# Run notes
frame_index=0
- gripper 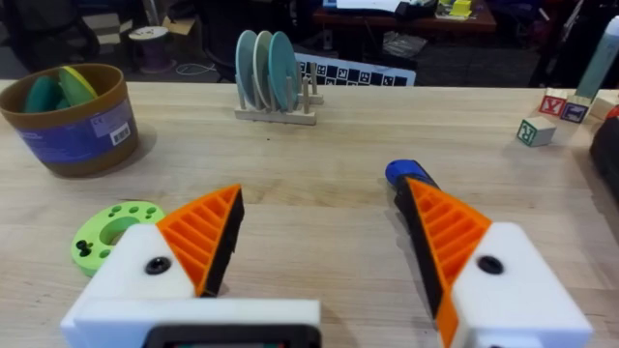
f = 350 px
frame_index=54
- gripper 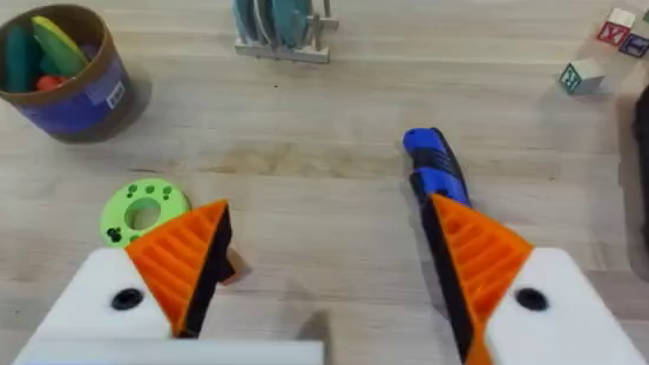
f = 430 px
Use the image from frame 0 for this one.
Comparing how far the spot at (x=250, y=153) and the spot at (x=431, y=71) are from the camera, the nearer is the spot at (x=250, y=153).
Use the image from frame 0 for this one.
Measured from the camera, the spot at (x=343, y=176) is 44.6 cm away.
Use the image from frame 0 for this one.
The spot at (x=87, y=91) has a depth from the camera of 43.7 cm.
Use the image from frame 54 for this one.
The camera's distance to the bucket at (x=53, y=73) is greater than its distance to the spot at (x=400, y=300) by 6.9 cm.
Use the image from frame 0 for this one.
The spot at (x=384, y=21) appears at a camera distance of 132.8 cm.
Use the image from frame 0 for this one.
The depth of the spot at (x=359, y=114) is 56.5 cm.
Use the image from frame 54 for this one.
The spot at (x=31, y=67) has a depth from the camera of 47.7 cm.
